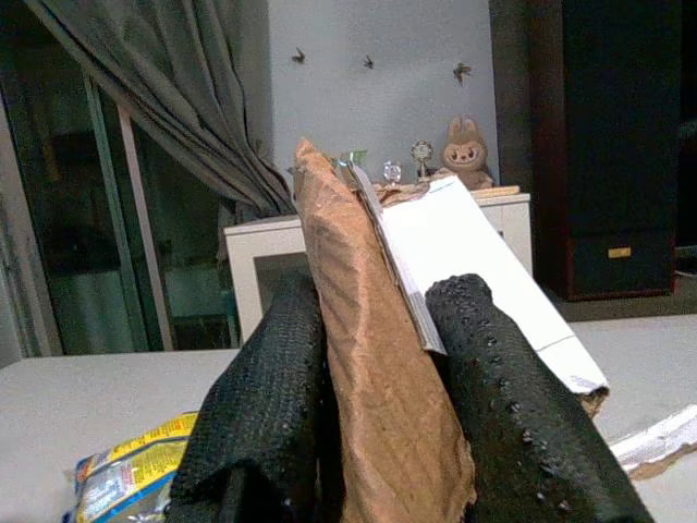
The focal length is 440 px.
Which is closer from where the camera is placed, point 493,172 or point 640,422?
point 640,422

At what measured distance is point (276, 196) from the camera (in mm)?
1366

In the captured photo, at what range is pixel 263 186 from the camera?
1.36 m

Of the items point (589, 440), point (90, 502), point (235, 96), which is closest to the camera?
point (589, 440)

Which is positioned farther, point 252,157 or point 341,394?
point 252,157

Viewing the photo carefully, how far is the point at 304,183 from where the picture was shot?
9.2cm

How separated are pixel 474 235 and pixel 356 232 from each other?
72 millimetres

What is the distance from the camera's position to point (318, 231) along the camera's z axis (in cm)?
7.9

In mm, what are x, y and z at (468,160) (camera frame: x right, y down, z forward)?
(328, -266, 1216)

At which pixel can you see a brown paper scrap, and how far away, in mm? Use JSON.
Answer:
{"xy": [376, 404], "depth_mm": 59}

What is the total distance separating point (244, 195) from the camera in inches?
53.76

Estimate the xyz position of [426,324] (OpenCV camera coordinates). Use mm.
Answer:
(13, 11, 73)

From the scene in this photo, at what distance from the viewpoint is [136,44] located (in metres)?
1.29

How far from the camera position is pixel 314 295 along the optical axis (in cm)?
8.3

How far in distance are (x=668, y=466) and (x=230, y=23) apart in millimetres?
1369

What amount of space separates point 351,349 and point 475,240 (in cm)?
8.4

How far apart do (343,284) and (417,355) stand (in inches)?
0.62

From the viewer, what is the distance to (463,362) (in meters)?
0.07
